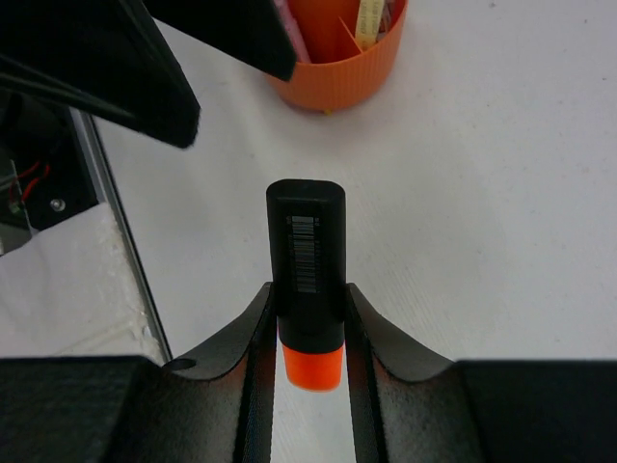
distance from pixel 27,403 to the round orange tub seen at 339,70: 330 mm
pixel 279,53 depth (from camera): 168 mm
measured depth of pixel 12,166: 402 mm
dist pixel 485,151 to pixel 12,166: 499 mm
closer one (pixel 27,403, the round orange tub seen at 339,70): Pixel 27,403
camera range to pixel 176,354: 361 mm
